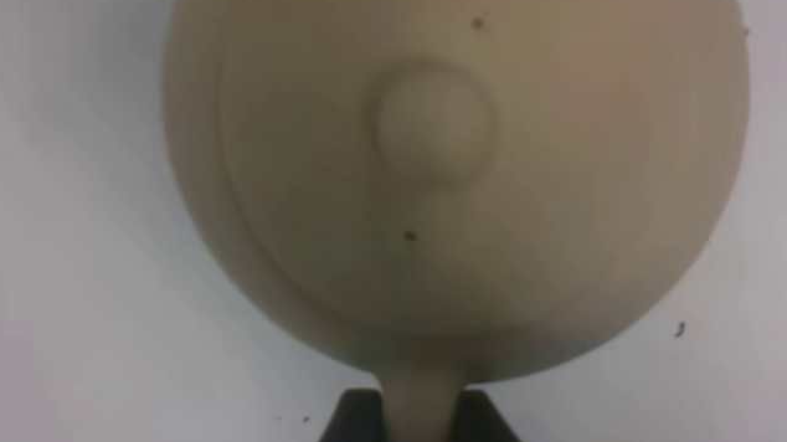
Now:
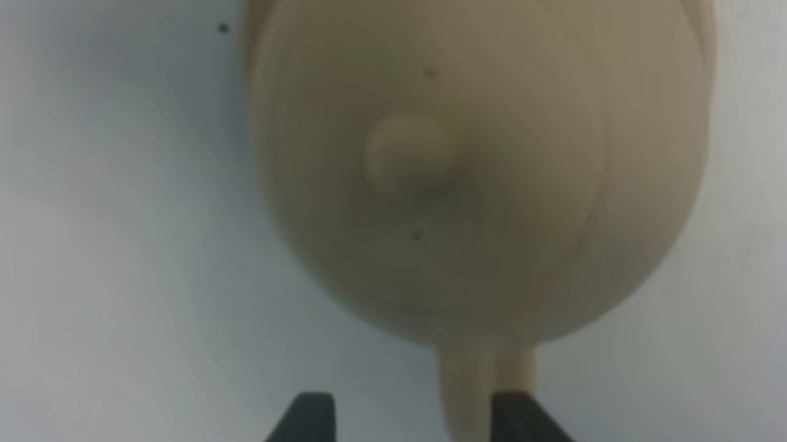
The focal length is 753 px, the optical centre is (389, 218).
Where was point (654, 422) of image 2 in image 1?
out of view
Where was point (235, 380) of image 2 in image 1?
out of view
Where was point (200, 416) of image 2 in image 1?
out of view
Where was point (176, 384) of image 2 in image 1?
out of view
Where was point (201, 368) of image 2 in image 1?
out of view
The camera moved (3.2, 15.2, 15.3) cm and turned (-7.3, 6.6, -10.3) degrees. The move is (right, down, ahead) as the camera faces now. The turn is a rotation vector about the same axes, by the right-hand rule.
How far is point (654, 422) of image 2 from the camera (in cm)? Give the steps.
Same point in image 1: out of view, so can't triangulate
Estimated depth ≈ 20.1 cm
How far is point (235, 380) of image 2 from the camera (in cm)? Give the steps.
Same point in image 1: out of view, so can't triangulate
Estimated depth ≈ 22.5 cm
